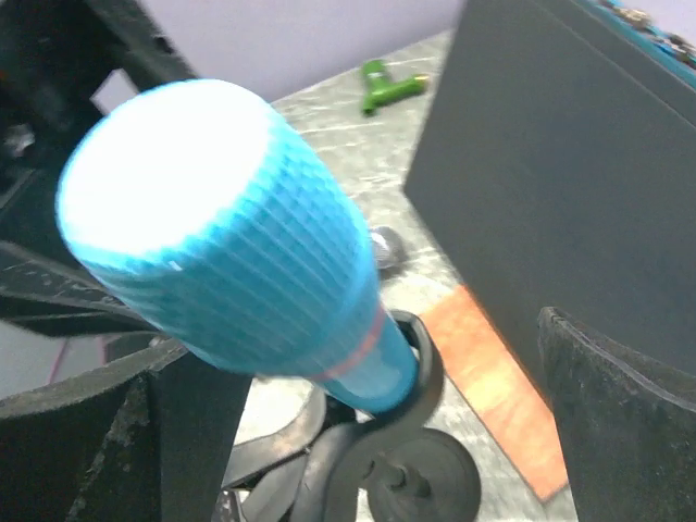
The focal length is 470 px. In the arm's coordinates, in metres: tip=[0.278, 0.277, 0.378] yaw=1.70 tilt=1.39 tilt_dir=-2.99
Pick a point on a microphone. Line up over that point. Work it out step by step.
Microphone: pixel (212, 223)
Going straight down, the gripper lands at: (410, 346)
Offset right in the picture: about -0.008 m
Offset up in the picture: about -0.022 m (measured in the arm's xy plane; from this camera angle, the point appears above the landing spot)
Picture right, in the arm's axes = (cos(yaw), sin(yaw)) = (cos(1.70), sin(1.70)) = (-0.129, 0.992)
Picture up, in the arm's axes = (-sin(yaw), cos(yaw)) = (-0.992, -0.129)
Move = offset right * picture right + offset up * picture up = -0.008 * (-0.129, 0.992) + (-0.022) * (-0.992, -0.129) = (0.023, -0.005) m
New position = tip + move = (0.278, 0.277) + (0.023, -0.005) = (0.301, 0.272) m
Length of the move = sqrt(0.023^2 + (-0.005)^2) = 0.024 m
Lined up to begin with (within 0.02 m)? 0.024 >= 0.02, so no
